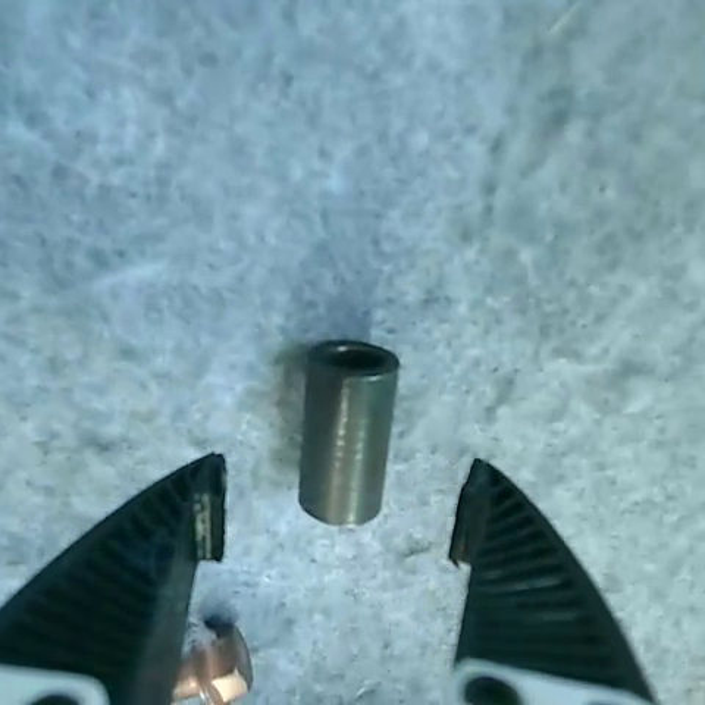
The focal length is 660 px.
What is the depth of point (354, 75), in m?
0.116
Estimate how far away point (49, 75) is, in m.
0.106
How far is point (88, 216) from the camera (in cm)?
11.5
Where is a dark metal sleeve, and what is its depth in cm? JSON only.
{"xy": [350, 431], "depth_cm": 12.6}
